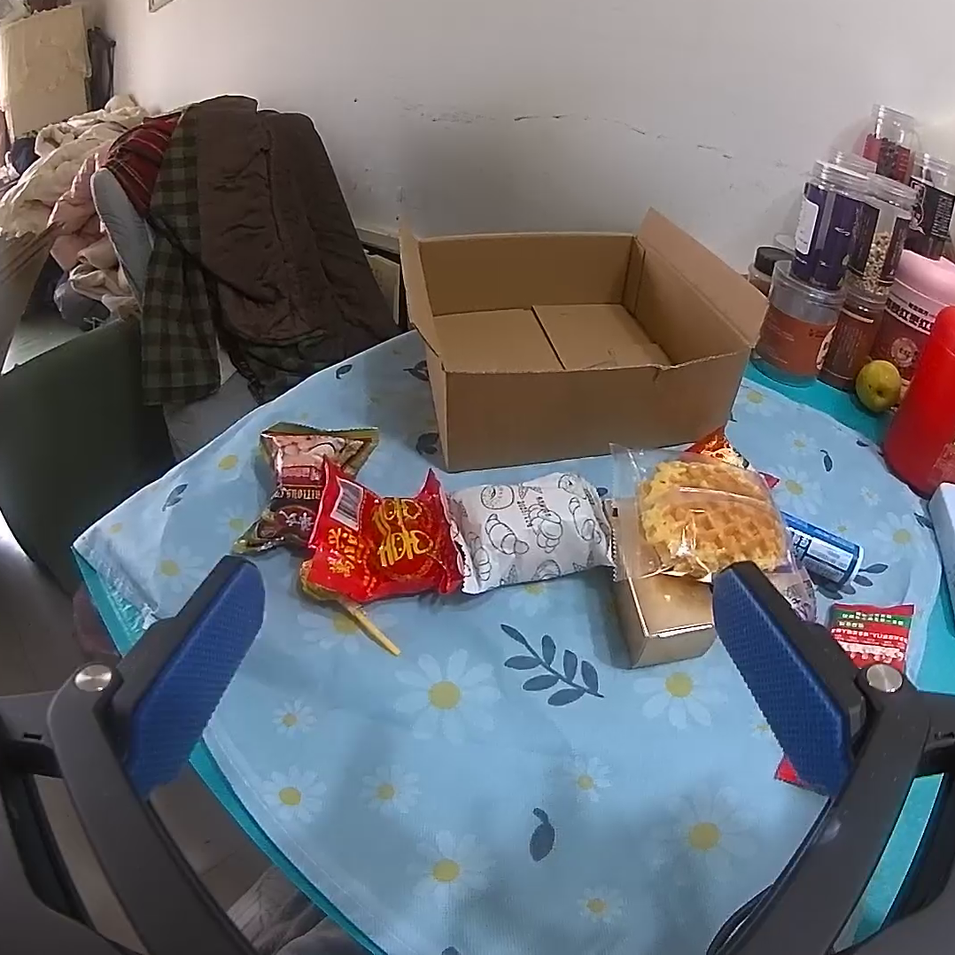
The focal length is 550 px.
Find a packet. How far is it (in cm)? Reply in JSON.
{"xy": [374, 545], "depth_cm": 30.6}
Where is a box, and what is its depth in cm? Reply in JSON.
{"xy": [561, 345], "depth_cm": 52.4}
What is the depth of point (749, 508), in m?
0.275
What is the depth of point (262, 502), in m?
0.341
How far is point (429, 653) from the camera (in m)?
0.269
